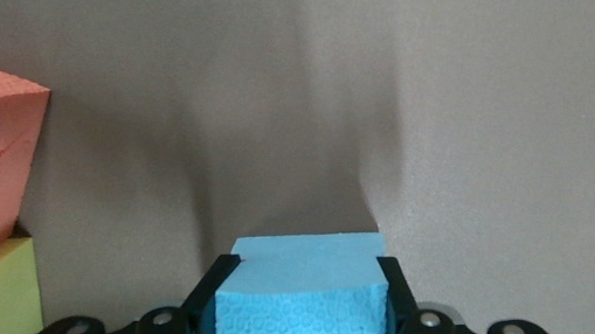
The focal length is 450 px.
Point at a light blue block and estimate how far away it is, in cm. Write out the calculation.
Location: (302, 304)
Edges: (216, 318), (385, 318)
Size in the image = 385 − 216 = 169 px
True size ≈ 4.9 cm
Depth = focal length × true size / size in the image = 450 × 4.9 / 169 = 13.0 cm
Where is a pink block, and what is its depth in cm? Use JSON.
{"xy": [0, 105], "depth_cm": 14.4}
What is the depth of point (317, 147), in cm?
18.0
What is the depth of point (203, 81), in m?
0.172
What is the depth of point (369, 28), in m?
0.174
